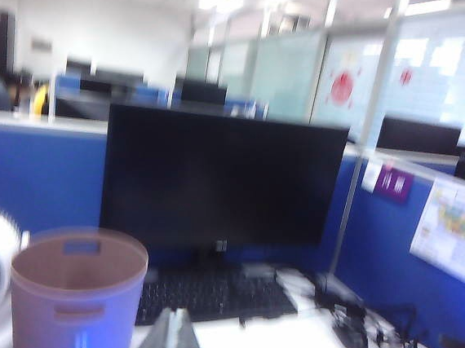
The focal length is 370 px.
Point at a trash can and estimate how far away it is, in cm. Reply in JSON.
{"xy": [77, 296], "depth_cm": 48.8}
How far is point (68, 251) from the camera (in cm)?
66.2
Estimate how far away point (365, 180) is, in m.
1.181
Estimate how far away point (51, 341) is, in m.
0.503
